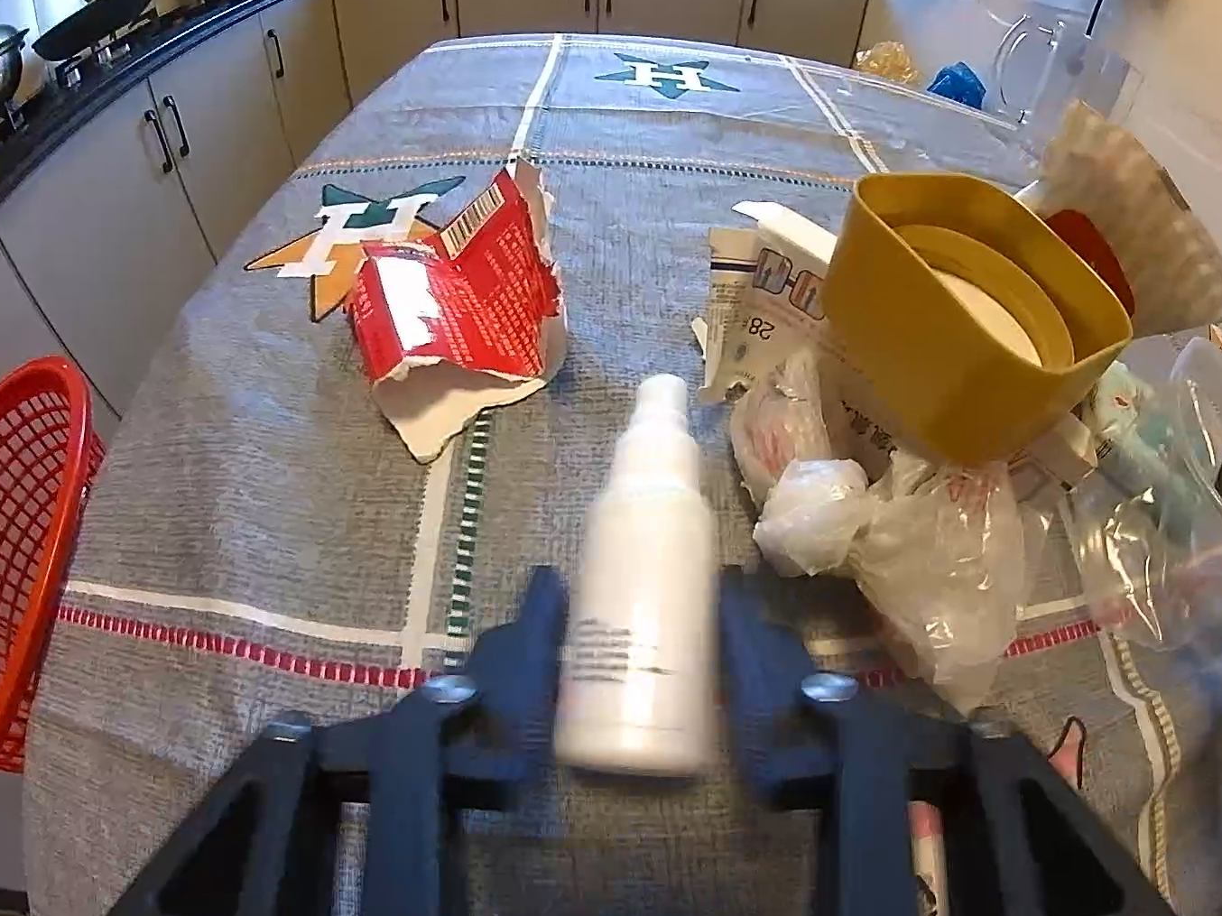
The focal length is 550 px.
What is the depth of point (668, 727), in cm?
8.9
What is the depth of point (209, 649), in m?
0.103
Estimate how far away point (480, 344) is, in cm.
16.2
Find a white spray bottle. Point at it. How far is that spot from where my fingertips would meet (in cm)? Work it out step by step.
Where the fingertips would meet: at (638, 581), depth ≈ 13.1 cm
White spray bottle: at (640, 658), depth ≈ 9.4 cm
Ahead = object depth - fingertip depth = 9.4 - 13.1 = -3.7 cm
Right of the fingertips ≈ 0.0 cm
Down from the fingertips ≈ 0.5 cm
Straight-line distance = sqrt(ahead^2 + right^2 + down^2) = sqrt((-3.7)^2 + 0.0^2 + 0.5^2) = 3.7 cm
